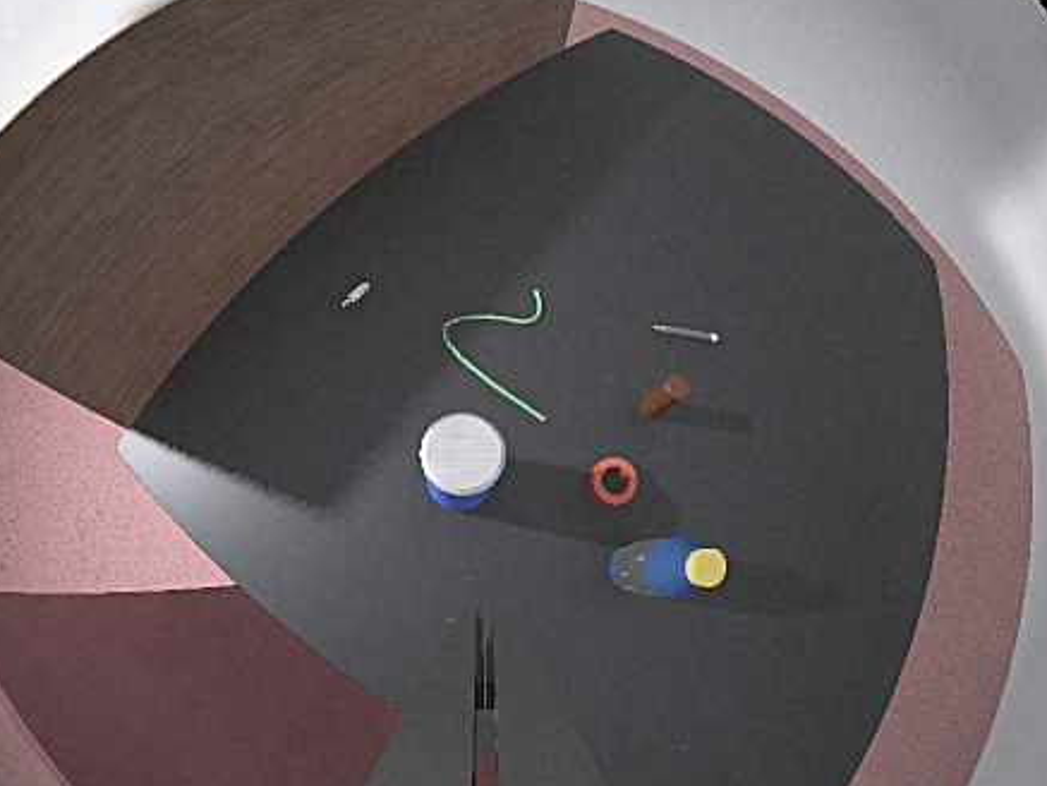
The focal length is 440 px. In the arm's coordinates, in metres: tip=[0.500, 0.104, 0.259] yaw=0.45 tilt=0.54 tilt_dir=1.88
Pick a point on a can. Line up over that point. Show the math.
Can: pixel (463, 458)
Spot straight below the gripper: (458, 574)
Gap right in the image ≈ 0.001 m
Gap up in the image ≈ 0.093 m
Image right, in the arm's axes = (cos(yaw), sin(yaw)) = (cos(0.45), sin(0.45)) = (0.900, 0.435)
Image up, in the arm's axes = (-sin(yaw), cos(yaw)) = (-0.435, 0.900)
Move = gap right · image right + gap up · image up = 0.001 · (0.900, 0.435) + 0.093 · (-0.435, 0.900) = (-0.040, 0.084) m
Goal = tip + move = (0.500, 0.104) + (-0.040, 0.084) = (0.460, 0.188) m
Length of the move = √((-0.040)² + 0.084²) = 0.093 m
Already lined up (within 0.02 m)? 0.093 ≥ 0.02, so no
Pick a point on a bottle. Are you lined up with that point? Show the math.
Bottle: pixel (667, 566)
Spot straight below the gripper: (458, 574)
Gap right in the image ≈ 0.166 m
Gap up in the image ≈ 0.002 m
Image right, in the arm's axes = (cos(yaw), sin(yaw)) = (cos(0.45), sin(0.45)) = (0.900, 0.435)
Image up, in the arm's axes = (-sin(yaw), cos(yaw)) = (-0.435, 0.900)
Move = gap right · image right + gap up · image up = 0.166 · (0.900, 0.435) + 0.002 · (-0.435, 0.900) = (0.149, 0.074) m
Goal = tip + move = (0.500, 0.104) + (0.149, 0.074) = (0.649, 0.178) m
Length of the move = √(0.149² + 0.074²) = 0.166 m
Lined up (within 0.02 m)? 0.166 ≥ 0.02, so no
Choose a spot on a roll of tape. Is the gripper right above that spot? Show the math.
Roll of tape: pixel (624, 475)
Spot straight below the gripper: (458, 574)
Gap right in the image ≈ 0.180 m
Gap up in the image ≈ 0.099 m
Image right, in the arm's axes = (cos(yaw), sin(yaw)) = (cos(0.45), sin(0.45)) = (0.900, 0.435)
Image up, in the arm's axes = (-sin(yaw), cos(yaw)) = (-0.435, 0.900)
Move = gap right · image right + gap up · image up = 0.180 · (0.900, 0.435) + 0.099 · (-0.435, 0.900) = (0.119, 0.167) m
Goal = tip + move = (0.500, 0.104) + (0.119, 0.167) = (0.619, 0.271) m
Length of the move = √(0.119² + 0.167²) = 0.205 m
Lined up (within 0.02 m)? 0.205 ≥ 0.02, so no
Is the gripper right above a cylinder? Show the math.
Cylinder: pixel (664, 396)
Spot straight below the gripper: (458, 574)
Gap right in the image ≈ 0.214 m
Gap up in the image ≈ 0.172 m
Image right, in the arm's axes = (cos(yaw), sin(yaw)) = (cos(0.45), sin(0.45)) = (0.900, 0.435)
Image up, in the arm's axes = (-sin(yaw), cos(yaw)) = (-0.435, 0.900)
Move = gap right · image right + gap up · image up = 0.214 · (0.900, 0.435) + 0.172 · (-0.435, 0.900) = (0.118, 0.248) m
Goal = tip + move = (0.500, 0.104) + (0.118, 0.248) = (0.618, 0.352) m
Length of the move = √(0.118² + 0.248²) = 0.275 m
Lined up (within 0.02 m)? 0.275 ≥ 0.02, so no
